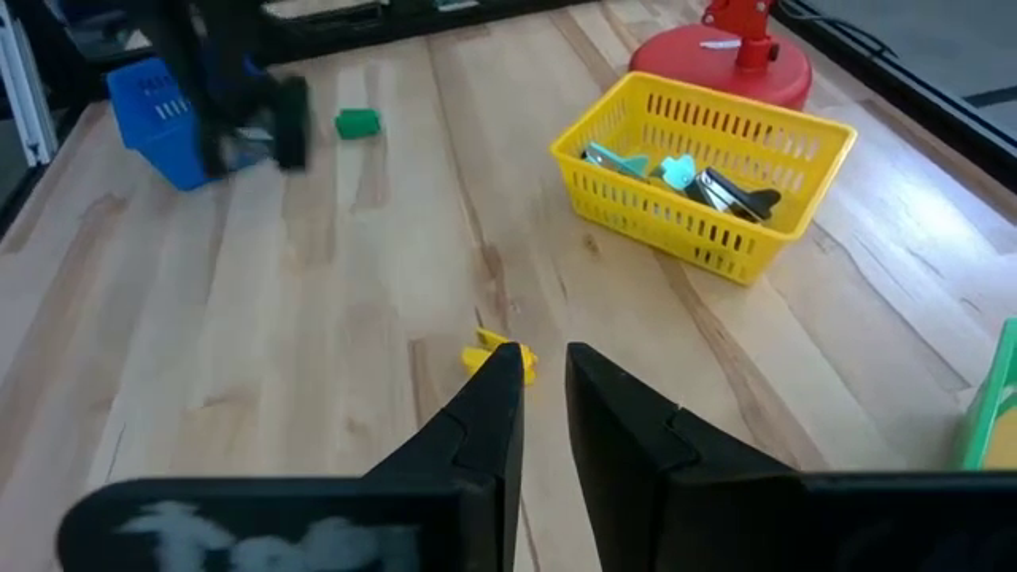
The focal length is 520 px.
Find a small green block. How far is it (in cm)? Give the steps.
Pixel: (358, 121)
Opposite edges: (336, 123), (380, 123)
Size in pixels = 380 - 336 = 44 px
Actual size: about 3.8 cm
Distance = focal length * actual size / size in pixels = 520 * 3.8 / 44 = 44.9 cm
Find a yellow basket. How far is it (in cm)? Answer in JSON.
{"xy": [779, 150], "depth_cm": 33.8}
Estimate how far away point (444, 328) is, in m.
0.313
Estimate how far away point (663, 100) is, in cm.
37.0
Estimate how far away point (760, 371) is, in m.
0.274
